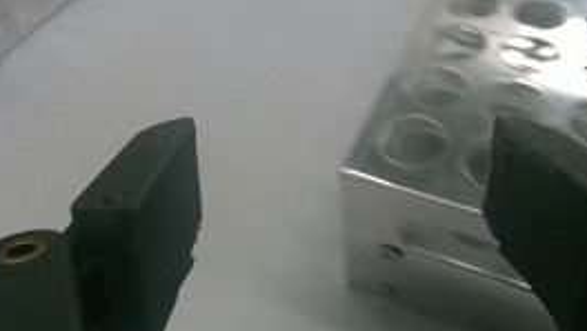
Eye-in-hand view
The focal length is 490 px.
Depth estimate for point (583, 101), please. [millimetres] 139 millimeters
Depth estimate for point (392, 214), please. [millimetres] 137 millimeters
Depth estimate for point (18, 223), please. [millimetres] 225 millimeters
Depth estimate for point (261, 45), please. [millimetres] 285 millimeters
Depth estimate for point (430, 125), please. [millimetres] 141 millimeters
Depth estimate for point (576, 249), please. [millimetres] 73 millimeters
Estimate the distance between the camera and point (472, 327). [millimetres] 168 millimeters
